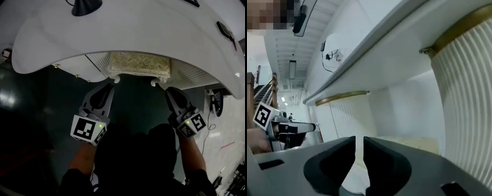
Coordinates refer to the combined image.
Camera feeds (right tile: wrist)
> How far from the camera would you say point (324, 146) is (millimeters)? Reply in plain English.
The camera sees point (324, 146) at a depth of 69 millimeters.
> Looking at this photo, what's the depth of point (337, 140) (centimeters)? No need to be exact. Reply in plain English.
Along the camera's viewing axis, point (337, 140) is 9 centimeters out.
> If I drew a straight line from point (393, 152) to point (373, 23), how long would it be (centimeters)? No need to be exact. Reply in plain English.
As the crow flies, point (393, 152) to point (373, 23) is 104 centimeters.
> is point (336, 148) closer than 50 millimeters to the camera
No
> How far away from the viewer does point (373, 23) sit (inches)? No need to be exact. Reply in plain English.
Looking through the camera, point (373, 23) is about 27 inches away.
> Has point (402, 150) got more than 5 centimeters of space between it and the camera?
Yes
